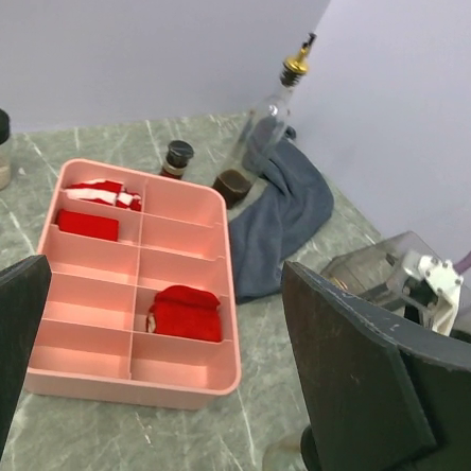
- Moving forward 60 millimetres along where it's aimed, does the hand stay short of the pink tray seen at [93, 351]? Write 1 for yes and 0 for no.
- 1
- Should the hand be moved left or right to match up with the pink tray seen at [93, 351]?
- From what I can see, left.
